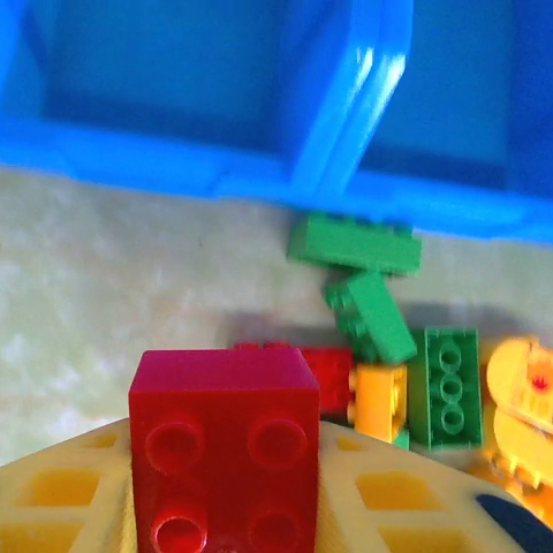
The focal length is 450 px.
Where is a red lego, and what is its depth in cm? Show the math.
Location: (226, 419)
Edge pixels: (133, 450), (317, 450)
Size in the image = 317 - 133 = 184 px
Real size ≈ 3.1 cm
Depth = focal length * real size / size in the image = 450 * 3.1 / 184 = 7.6 cm
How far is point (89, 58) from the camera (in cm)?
24.9
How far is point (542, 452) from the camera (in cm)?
23.5
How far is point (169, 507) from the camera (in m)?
0.08
